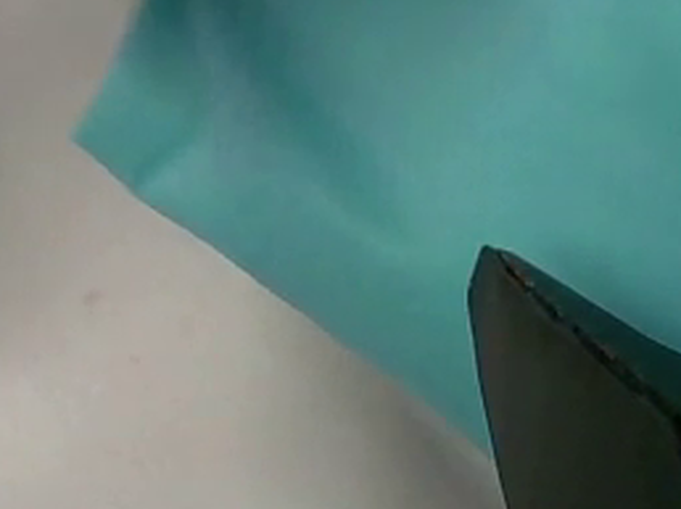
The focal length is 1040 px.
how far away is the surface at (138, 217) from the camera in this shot 0.307m
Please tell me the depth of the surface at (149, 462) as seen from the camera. 0.306m
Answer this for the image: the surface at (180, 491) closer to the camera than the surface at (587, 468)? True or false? False
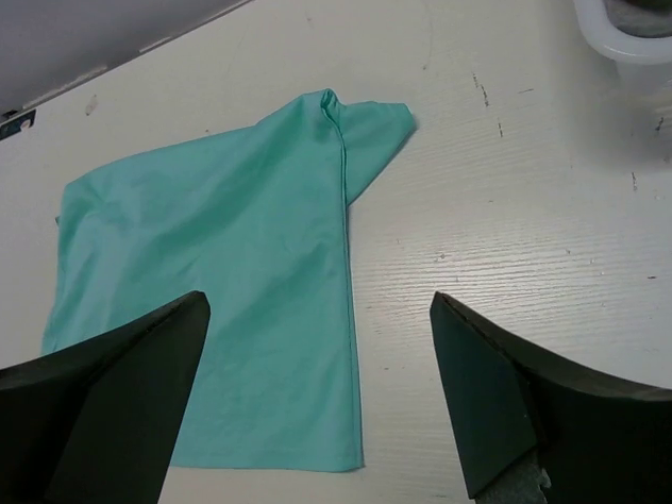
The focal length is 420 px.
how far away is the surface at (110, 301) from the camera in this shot 0.489m
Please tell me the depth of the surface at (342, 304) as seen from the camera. 0.364m
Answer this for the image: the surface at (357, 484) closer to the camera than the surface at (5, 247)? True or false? True
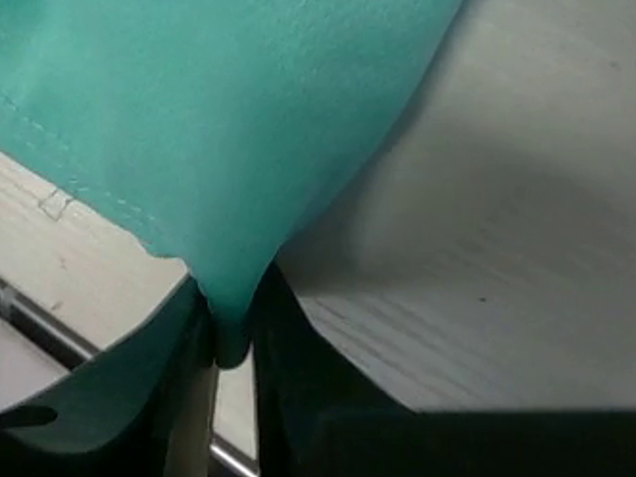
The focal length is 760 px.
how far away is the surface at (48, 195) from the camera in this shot 0.169m
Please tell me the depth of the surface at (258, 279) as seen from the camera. 0.133m
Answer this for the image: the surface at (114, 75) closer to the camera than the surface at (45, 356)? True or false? True
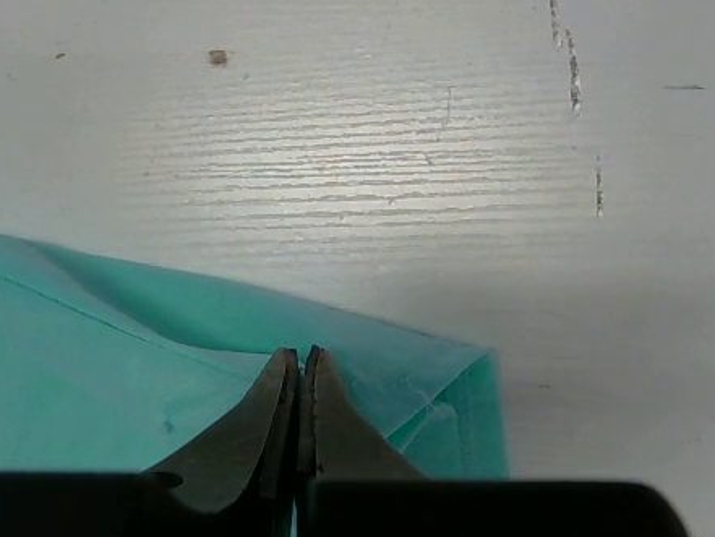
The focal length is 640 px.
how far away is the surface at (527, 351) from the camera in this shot 0.199m
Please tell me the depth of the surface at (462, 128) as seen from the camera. 0.199m
